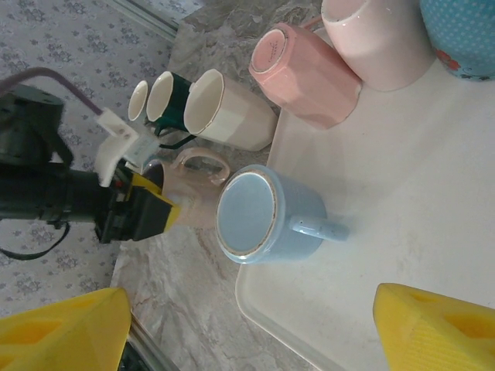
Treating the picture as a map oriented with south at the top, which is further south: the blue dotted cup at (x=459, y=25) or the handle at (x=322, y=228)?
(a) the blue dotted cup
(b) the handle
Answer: (a) the blue dotted cup
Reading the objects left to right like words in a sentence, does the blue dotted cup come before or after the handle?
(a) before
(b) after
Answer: (b) after
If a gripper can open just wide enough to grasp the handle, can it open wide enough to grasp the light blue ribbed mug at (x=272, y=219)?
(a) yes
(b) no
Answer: (b) no
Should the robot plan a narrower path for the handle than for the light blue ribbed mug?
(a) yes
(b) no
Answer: (a) yes
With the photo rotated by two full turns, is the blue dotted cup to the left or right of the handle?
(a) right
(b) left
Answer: (a) right
